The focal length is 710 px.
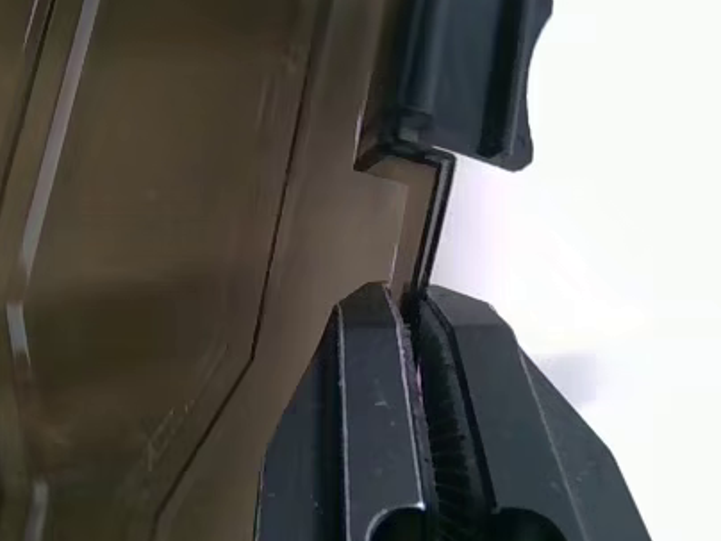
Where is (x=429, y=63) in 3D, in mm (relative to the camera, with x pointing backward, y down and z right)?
(-94, -27, 9)

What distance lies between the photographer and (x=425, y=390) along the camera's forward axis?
3.04 inches

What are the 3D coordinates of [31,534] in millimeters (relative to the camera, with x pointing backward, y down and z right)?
(-91, 36, -44)

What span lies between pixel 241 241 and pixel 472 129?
0.041 m

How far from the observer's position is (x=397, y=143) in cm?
9.4

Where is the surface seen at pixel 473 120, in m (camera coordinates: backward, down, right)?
(-0.097, -0.020, 0.015)

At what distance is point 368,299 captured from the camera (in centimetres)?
9.3

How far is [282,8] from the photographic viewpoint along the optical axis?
0.121 metres

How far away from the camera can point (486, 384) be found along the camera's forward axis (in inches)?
2.81

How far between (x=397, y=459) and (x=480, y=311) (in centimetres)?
2.8

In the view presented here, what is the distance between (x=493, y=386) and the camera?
0.071 metres

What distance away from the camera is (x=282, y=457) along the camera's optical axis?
2.61 inches

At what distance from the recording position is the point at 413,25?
0.311 ft

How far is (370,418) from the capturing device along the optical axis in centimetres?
6.7

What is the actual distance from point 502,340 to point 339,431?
0.073 ft

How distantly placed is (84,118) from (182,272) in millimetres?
27
